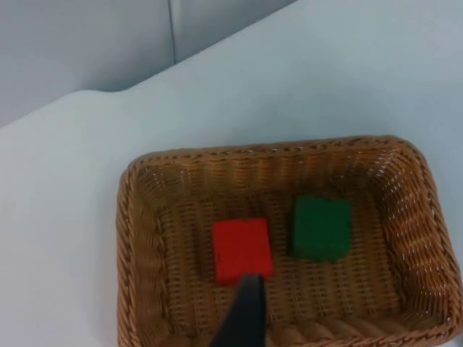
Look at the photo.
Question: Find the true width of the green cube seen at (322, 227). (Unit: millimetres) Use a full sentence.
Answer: Side to side, the width of the green cube seen at (322, 227) is about 52 mm.

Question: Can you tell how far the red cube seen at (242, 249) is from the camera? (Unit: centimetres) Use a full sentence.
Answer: The red cube seen at (242, 249) is at a depth of 38.6 cm.

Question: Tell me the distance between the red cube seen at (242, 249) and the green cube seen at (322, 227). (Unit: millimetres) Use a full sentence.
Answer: Measured in 3D, the distance from the red cube seen at (242, 249) to the green cube seen at (322, 227) is 75 mm.

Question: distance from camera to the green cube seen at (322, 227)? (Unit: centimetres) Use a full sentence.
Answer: The green cube seen at (322, 227) lies at roughly 39.9 cm from the camera.

